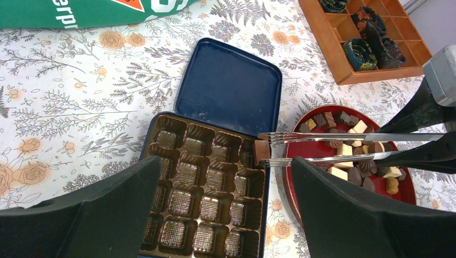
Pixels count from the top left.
If the gripper's shell got scuffed by the chocolate at pixel (x=355, y=176), which side, right or left in the camera's view, would the scuff most likely be on? right
Cutting the print down the middle and keeping only the right piece, would you still have most of the red plate at pixel (x=309, y=149)? yes
Is the pixel column number of the red plate at pixel (x=309, y=149) higher than that of the image's centre column? yes
